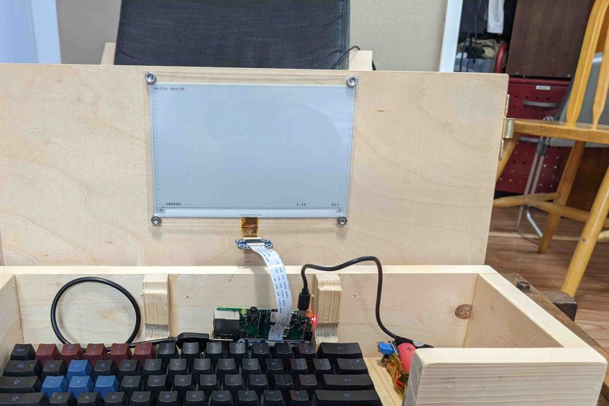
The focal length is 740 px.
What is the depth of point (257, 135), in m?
0.651
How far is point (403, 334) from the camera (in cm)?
67.1
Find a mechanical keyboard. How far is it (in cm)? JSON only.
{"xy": [181, 402], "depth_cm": 53.0}
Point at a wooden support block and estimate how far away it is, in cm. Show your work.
Location: (326, 305)
Endpoints: (326, 272), (326, 341)
Apparent size = 341 − 272 = 69 px
Actual size ≈ 5.9 cm
Distance = focal length × actual size / apparent size = 740 × 5.9 / 69 = 63.3 cm
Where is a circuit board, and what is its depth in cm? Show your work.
Location: (259, 324)
Endpoints: (214, 322), (312, 326)
Apparent size = √((312 − 214)² + (326 − 322)²) = 98 px
Actual size ≈ 8.4 cm
Distance = focal length × actual size / apparent size = 740 × 8.4 / 98 = 63.4 cm
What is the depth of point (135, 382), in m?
0.544
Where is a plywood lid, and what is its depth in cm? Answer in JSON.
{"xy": [110, 171], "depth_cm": 64.4}
